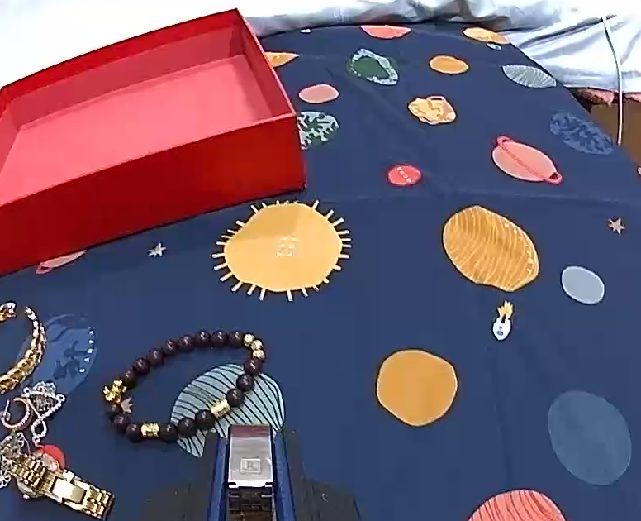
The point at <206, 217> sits 11.4 inches from the camera.
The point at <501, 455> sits 7.1 inches from the camera.
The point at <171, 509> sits 3.3 inches from the camera.
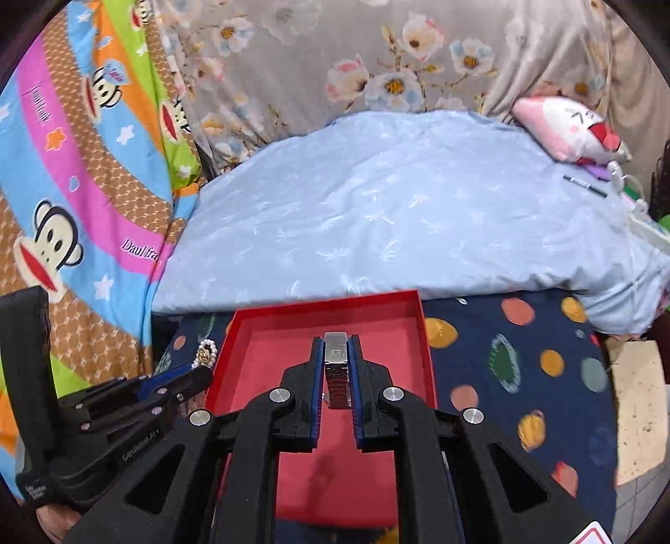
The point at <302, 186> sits 23.8 inches from the camera.
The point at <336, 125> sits 34.1 inches from the camera.
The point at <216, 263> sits 17.8 inches from the camera.
